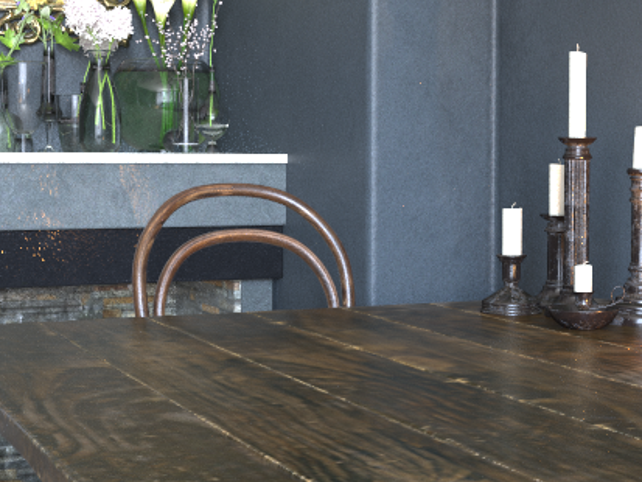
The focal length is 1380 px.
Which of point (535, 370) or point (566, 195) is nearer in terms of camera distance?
point (535, 370)

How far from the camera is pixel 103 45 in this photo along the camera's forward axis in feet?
11.9

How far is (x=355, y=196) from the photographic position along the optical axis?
295cm

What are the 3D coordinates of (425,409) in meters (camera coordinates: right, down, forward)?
(0.10, 0.16, 1.35)

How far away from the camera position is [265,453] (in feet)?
3.80

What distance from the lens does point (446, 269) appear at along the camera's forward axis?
2956mm

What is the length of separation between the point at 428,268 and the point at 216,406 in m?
1.60

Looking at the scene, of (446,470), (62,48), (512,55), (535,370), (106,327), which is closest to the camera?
(446,470)

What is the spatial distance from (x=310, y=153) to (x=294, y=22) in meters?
0.32

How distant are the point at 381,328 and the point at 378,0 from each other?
3.57 ft

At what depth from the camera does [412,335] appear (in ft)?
6.22

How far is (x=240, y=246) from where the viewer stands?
3318 millimetres

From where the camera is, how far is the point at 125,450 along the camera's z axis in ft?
3.86

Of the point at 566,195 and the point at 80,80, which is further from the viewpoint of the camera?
the point at 80,80

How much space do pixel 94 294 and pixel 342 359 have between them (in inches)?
85.4

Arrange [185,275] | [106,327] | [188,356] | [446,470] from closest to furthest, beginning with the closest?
[446,470], [188,356], [106,327], [185,275]

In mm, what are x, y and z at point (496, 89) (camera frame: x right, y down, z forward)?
(382, -329, 2969)

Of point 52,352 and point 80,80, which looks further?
point 80,80

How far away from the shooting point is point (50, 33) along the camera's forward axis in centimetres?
370

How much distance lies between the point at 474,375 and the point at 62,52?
2424 millimetres

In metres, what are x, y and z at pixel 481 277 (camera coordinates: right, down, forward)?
(0.35, 0.08, 2.99)

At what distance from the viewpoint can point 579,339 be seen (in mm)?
1842

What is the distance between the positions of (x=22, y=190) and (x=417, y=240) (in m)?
0.89
